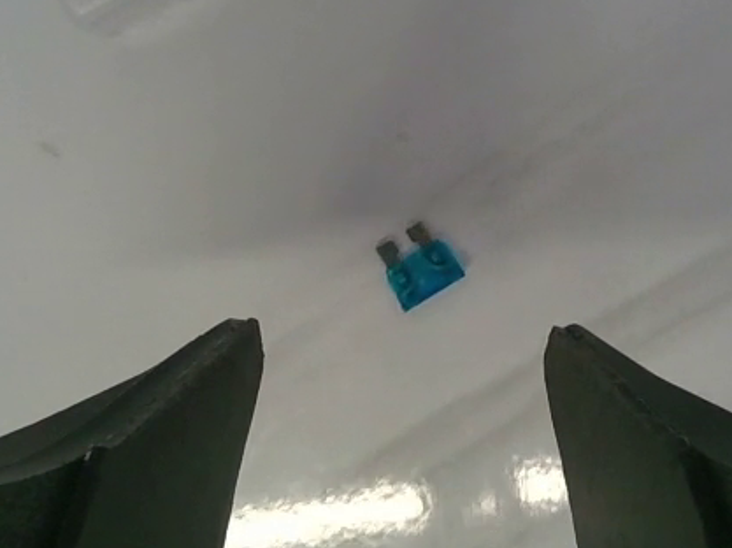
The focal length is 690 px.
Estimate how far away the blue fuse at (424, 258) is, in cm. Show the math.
True size ≈ 1.8 cm
Opposite edges: (388, 280), (446, 246)
Size in the image = √((446 − 388)² + (280 − 246)²) = 67 px
Depth = focal length × true size / size in the image = 690 × 1.8 / 67 = 18.5 cm
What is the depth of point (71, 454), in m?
0.076
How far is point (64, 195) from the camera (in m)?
0.176
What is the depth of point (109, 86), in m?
0.171
